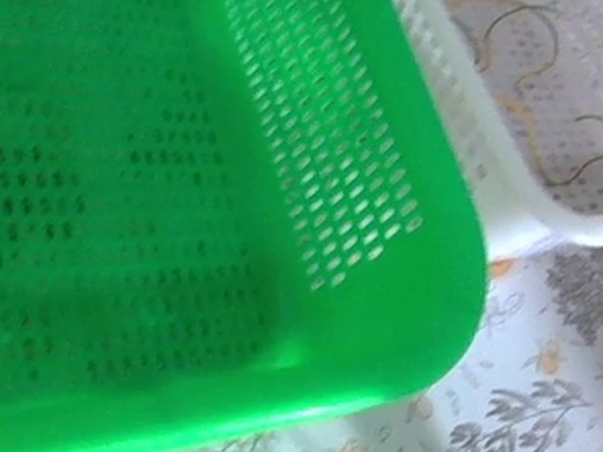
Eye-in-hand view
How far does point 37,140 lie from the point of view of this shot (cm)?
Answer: 34.5 cm
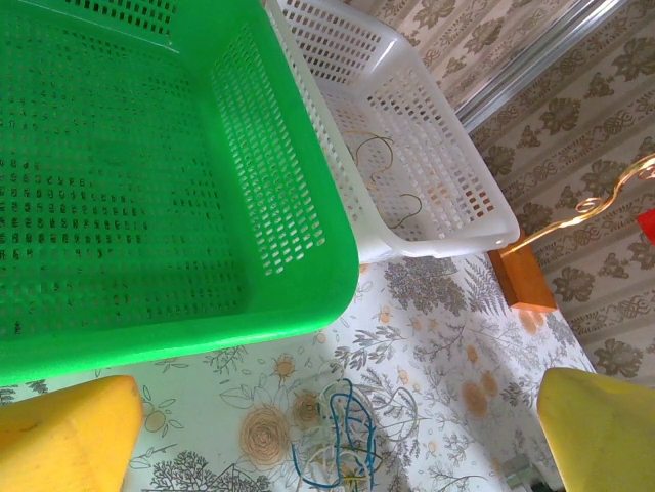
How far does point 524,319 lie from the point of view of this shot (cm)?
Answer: 59.7 cm
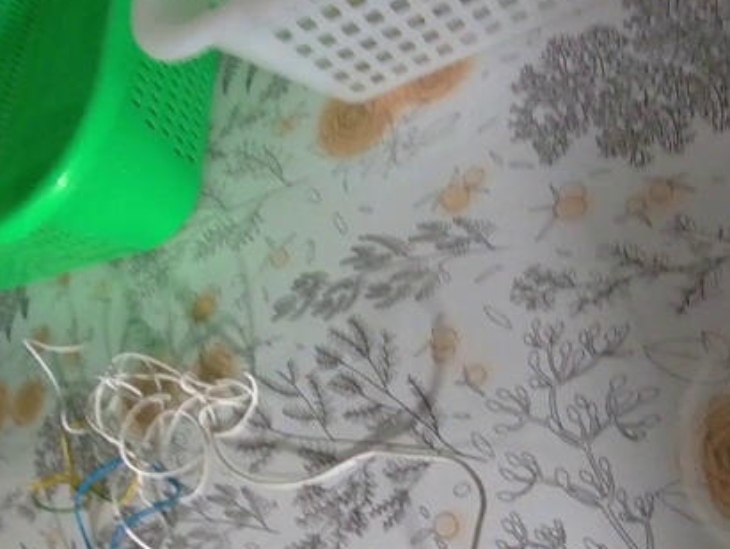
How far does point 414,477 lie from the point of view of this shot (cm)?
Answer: 25.3 cm
